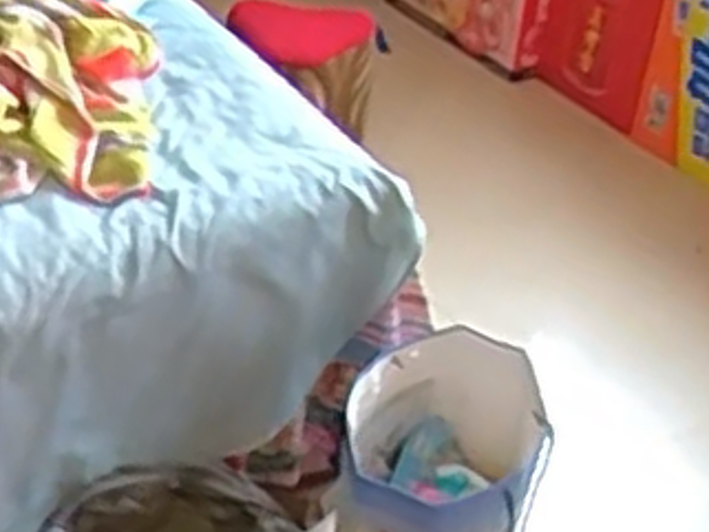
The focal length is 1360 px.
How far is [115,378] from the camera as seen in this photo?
1.45 meters

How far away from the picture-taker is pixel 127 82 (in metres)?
1.60

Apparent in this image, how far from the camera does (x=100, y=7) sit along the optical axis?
1.66 m

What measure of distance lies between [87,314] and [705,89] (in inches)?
60.66

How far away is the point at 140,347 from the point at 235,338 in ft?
0.34

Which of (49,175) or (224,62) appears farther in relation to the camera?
(224,62)

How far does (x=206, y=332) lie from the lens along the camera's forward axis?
4.783ft

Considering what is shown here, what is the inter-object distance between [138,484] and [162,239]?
0.26 meters

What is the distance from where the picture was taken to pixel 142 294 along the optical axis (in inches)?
56.32

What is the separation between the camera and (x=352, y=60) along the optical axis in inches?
89.25

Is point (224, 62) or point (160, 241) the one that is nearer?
point (160, 241)

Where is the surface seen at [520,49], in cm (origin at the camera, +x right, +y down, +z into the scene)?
(35.3, -46.1, 288.3)

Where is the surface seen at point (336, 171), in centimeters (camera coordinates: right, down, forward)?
(-2.0, -10.7, 153.6)

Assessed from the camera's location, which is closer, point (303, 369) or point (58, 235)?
point (58, 235)

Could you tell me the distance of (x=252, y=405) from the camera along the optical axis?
1.49 meters

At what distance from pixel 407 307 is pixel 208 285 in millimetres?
277

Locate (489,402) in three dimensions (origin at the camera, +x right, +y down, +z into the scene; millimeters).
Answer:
(153, 155, 1532)

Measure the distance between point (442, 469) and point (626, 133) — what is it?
131.0cm

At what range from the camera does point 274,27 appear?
7.925 feet

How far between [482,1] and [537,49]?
0.16 m

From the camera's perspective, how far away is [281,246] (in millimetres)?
1518
